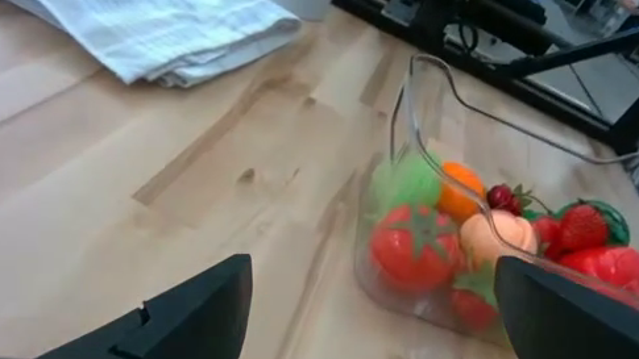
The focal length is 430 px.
Q1. I'd like to know which is nearer the camera: the point at (150,29) or the point at (457,337).
A1. The closer one is the point at (457,337).

Q2. How much distance lies between the point at (150,29) and the point at (11,54), point to point? Round it.
A2. I'd say 4 inches.

Q3. Can you tell me which is farther away, the point at (262,289) or the point at (216,171)?
A3. I think the point at (216,171).

